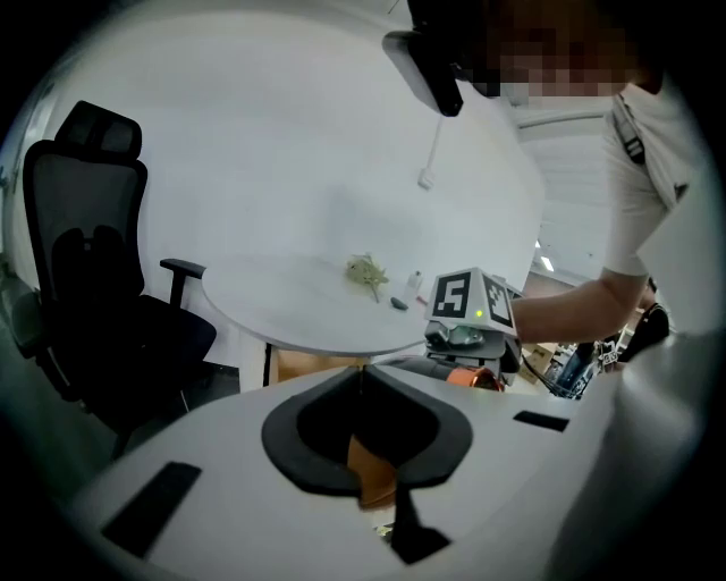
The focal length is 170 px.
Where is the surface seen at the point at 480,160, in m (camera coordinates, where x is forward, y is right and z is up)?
(0.875, 0.812, 0.879)

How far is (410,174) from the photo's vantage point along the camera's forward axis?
2.485 ft

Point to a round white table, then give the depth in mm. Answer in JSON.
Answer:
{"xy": [330, 308], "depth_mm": 319}

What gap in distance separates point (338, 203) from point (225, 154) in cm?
52.0

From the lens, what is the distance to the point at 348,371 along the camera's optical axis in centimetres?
9.9

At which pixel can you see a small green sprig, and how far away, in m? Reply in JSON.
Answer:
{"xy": [368, 272], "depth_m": 0.596}

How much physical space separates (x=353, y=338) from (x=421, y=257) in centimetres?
82.6

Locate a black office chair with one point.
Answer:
(96, 308)

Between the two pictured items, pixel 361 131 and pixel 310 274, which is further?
pixel 361 131

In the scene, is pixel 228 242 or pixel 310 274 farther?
pixel 228 242

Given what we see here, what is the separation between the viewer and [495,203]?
1049 millimetres

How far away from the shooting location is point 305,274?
0.483 m

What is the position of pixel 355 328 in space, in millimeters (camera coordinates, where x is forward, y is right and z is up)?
(273, -11, -65)

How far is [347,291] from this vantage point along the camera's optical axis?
17.98 inches

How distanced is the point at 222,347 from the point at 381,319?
0.853 metres

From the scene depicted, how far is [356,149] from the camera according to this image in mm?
636

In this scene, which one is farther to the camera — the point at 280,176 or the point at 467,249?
the point at 467,249

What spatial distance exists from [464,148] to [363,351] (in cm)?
130.6

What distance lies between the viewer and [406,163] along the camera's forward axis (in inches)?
28.86

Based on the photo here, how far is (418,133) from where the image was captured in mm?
690
